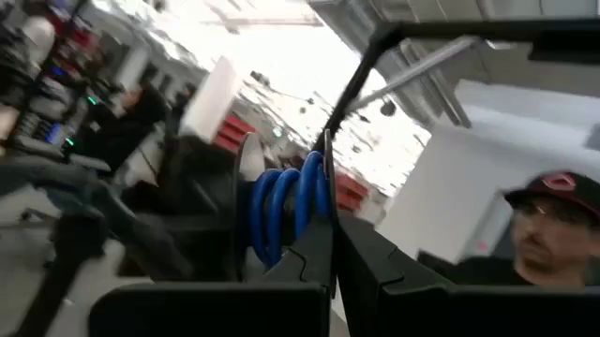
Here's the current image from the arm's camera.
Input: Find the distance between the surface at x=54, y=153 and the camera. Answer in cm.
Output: Approximately 178.8 cm.
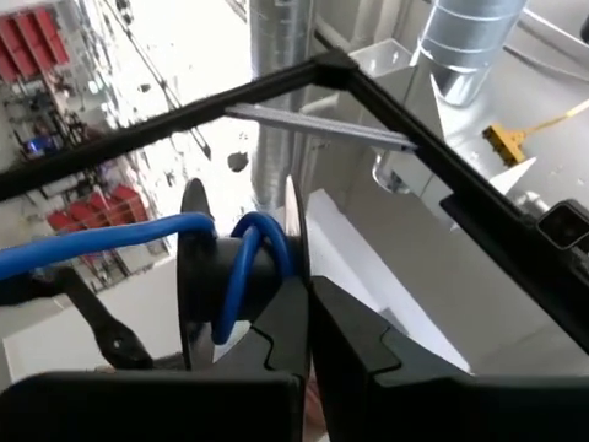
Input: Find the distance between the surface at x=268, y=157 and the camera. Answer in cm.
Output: Approximately 395.9 cm.
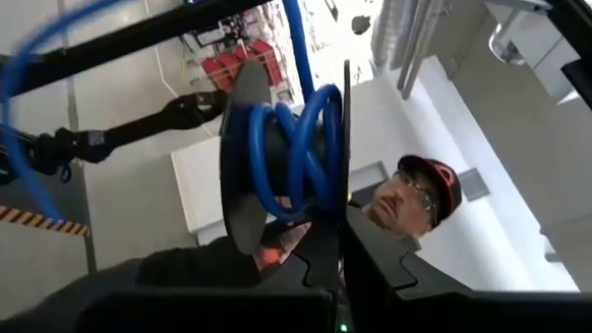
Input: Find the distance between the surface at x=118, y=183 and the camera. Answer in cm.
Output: Approximately 269.0 cm.
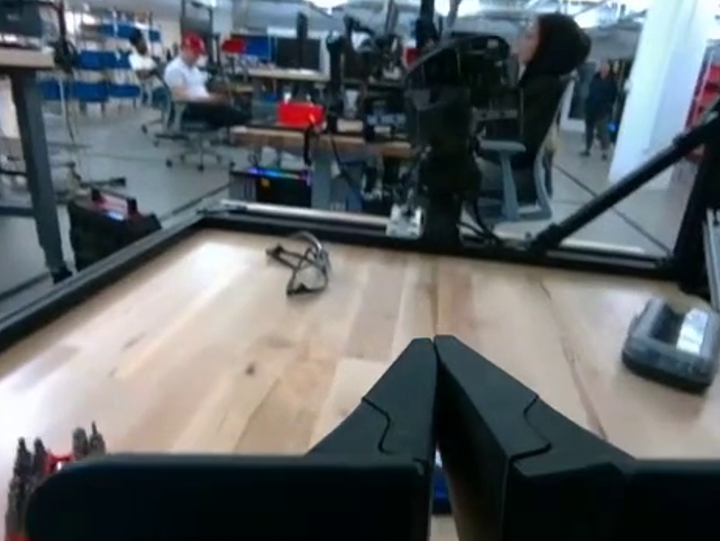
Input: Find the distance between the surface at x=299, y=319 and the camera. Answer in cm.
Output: Approximately 52.4 cm.
